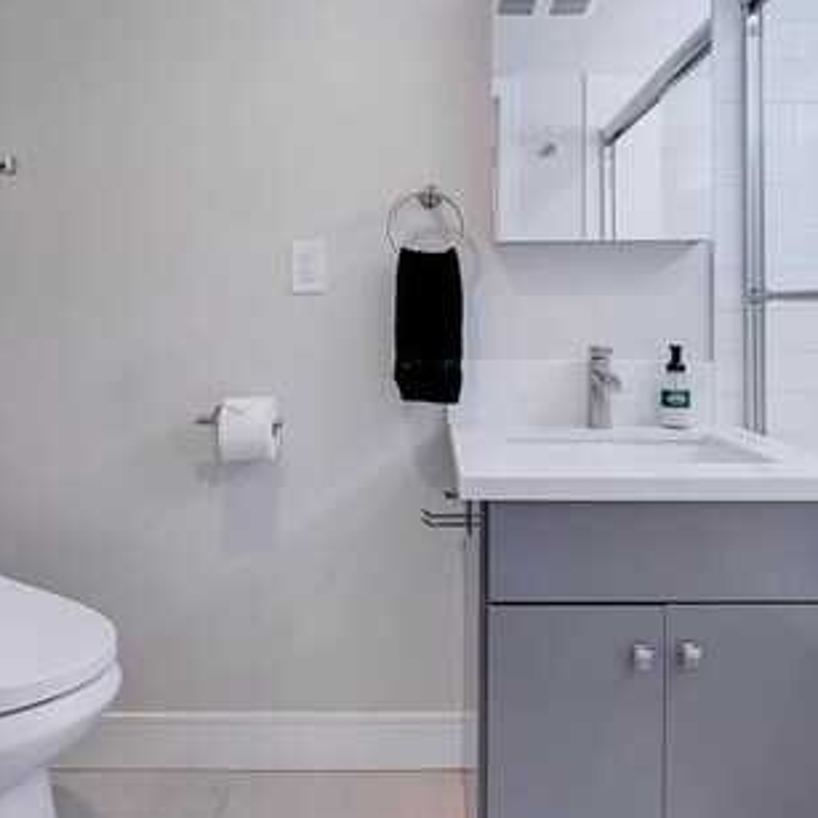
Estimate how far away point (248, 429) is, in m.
1.712
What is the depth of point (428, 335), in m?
1.763
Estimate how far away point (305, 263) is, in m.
1.844
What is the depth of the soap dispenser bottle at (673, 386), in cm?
176.3
